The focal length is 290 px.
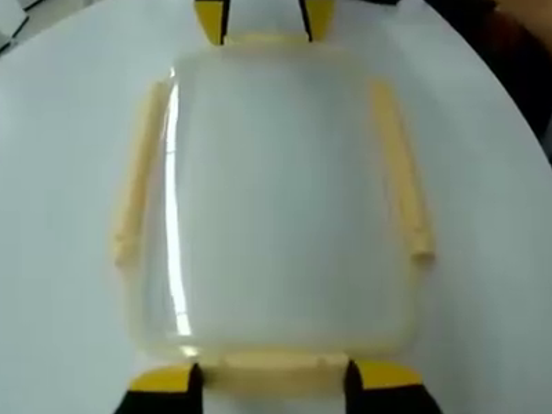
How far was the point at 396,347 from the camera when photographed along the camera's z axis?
4.49 inches

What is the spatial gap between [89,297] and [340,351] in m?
0.128

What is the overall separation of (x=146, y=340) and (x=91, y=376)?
0.135ft

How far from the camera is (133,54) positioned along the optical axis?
0.203 m

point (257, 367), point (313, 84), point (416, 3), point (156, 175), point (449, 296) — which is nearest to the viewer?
point (257, 367)

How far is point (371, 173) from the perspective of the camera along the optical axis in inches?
5.91

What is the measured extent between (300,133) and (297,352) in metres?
0.114

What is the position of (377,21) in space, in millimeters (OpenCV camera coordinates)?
(94, -175, 220)

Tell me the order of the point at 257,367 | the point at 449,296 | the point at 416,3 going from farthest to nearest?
the point at 416,3 > the point at 449,296 > the point at 257,367

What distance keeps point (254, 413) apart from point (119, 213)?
120 millimetres

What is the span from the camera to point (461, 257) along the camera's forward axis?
0.428 ft

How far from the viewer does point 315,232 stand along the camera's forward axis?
137mm

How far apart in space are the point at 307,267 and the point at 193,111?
116 millimetres

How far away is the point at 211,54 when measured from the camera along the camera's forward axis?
0.194 metres

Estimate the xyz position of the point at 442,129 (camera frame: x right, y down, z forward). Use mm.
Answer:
(109, -53, 165)

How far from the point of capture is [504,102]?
0.184 metres

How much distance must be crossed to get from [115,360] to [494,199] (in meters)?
0.233

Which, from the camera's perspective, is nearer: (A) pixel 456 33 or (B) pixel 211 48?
(B) pixel 211 48

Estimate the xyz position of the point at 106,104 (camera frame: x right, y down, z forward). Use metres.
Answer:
(-0.123, -0.078, 0.179)

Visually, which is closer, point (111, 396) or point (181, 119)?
point (111, 396)

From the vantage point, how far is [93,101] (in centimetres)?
18.1

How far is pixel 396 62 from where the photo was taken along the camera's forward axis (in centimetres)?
19.2

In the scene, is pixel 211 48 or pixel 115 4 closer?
pixel 211 48
